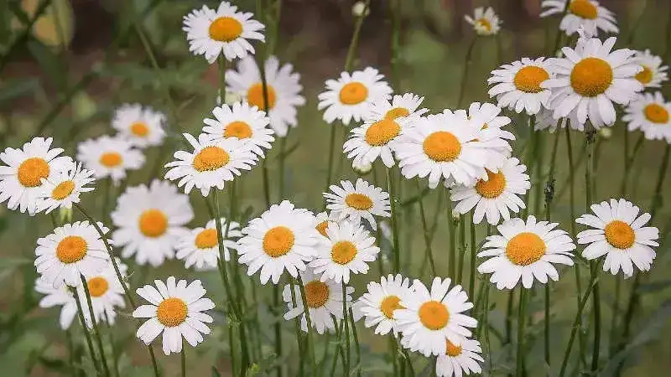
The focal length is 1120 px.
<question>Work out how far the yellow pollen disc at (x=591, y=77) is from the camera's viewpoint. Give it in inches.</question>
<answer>approx. 19.7 in</answer>
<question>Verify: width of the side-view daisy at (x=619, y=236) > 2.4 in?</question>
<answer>nope</answer>
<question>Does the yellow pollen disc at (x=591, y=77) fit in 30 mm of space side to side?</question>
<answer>yep</answer>
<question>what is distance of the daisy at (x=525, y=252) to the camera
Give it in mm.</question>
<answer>approx. 495 mm</answer>
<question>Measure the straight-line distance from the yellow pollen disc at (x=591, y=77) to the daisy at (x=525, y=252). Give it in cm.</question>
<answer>approx. 8.4 cm</answer>
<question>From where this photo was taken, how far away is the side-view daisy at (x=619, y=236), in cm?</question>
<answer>approx. 51.3 cm</answer>
